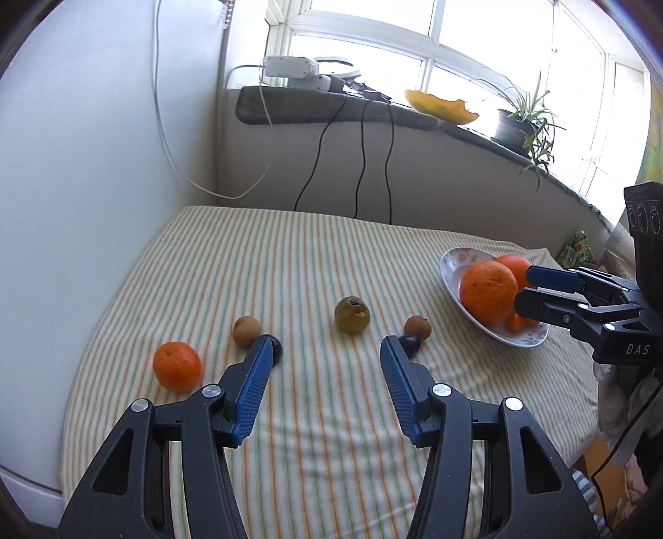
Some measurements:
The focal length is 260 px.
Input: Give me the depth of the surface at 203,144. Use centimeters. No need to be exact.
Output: 40 cm
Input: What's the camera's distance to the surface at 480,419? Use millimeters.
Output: 63 mm
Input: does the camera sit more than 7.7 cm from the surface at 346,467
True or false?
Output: true
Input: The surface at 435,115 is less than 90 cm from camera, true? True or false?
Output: true
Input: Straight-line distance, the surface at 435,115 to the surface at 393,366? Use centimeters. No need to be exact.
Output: 59 cm
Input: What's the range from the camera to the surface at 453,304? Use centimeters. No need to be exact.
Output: 29 cm
